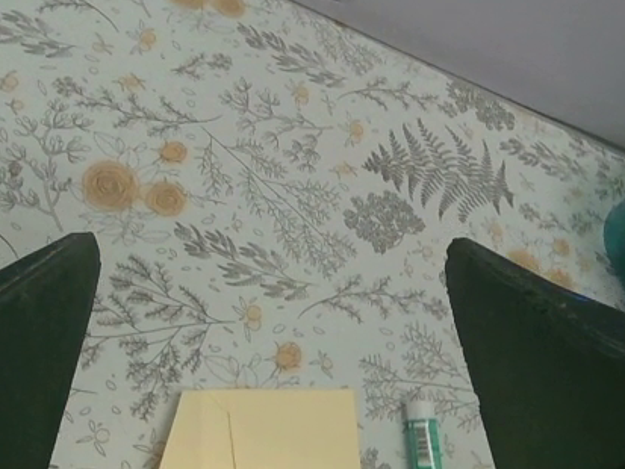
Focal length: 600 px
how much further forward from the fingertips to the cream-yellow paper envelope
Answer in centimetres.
2.1
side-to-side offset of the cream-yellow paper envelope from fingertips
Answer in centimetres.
0.9 to the left
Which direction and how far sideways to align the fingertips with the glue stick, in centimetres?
10.3 to the right
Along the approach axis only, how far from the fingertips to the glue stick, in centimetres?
5.8
